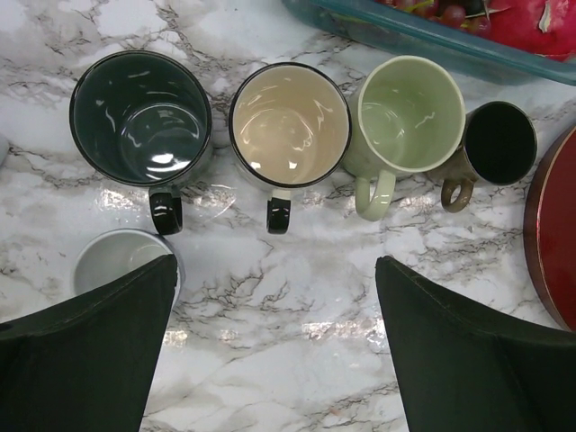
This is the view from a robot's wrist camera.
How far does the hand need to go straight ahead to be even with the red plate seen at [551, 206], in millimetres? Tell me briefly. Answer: Roughly 172 mm.
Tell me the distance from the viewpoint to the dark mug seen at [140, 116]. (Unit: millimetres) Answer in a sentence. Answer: It's 303 mm away.
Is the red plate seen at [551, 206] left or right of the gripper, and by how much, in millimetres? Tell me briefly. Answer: Close to 289 mm to the right.
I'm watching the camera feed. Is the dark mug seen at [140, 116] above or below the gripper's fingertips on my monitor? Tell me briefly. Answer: The dark mug seen at [140, 116] appears above the gripper's fingertips in the image.
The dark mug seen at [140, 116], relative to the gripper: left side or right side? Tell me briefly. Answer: Left!
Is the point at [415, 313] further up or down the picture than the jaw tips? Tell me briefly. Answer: In the picture, the point at [415, 313] appears further down.
